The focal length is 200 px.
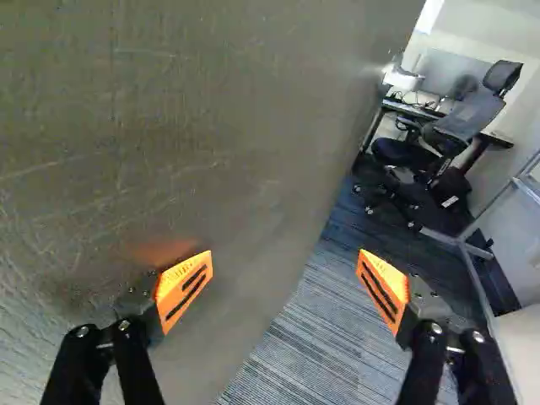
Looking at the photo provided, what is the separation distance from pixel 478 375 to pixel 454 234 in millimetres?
2258

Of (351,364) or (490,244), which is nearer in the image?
(351,364)

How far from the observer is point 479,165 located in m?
2.129

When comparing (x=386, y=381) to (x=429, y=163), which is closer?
(x=386, y=381)

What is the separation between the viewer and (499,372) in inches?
3.21

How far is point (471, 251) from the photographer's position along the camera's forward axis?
1.516 m

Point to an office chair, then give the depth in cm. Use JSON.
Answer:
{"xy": [455, 126], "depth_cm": 146.6}

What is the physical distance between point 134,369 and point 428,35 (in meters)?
3.018

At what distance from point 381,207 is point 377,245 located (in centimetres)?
56.0

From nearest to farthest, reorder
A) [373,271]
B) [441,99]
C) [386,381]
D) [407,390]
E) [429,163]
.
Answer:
1. [407,390]
2. [373,271]
3. [386,381]
4. [429,163]
5. [441,99]

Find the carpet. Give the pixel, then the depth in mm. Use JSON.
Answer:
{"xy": [296, 354], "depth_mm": 873}

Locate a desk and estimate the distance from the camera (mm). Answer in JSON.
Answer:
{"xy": [414, 110], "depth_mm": 2014}

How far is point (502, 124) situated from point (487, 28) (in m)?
0.921

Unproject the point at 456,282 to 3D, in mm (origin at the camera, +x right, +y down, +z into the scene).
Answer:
(1218, 489, 1348)

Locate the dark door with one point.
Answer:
[168, 110]

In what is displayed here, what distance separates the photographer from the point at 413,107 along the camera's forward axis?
213.7cm

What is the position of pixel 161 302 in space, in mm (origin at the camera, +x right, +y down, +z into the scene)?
(-70, 56, 122)

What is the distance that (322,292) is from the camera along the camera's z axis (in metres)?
1.127

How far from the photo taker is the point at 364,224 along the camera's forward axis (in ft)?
5.459

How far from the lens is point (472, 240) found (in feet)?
5.530

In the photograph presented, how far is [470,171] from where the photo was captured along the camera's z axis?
225.1 centimetres
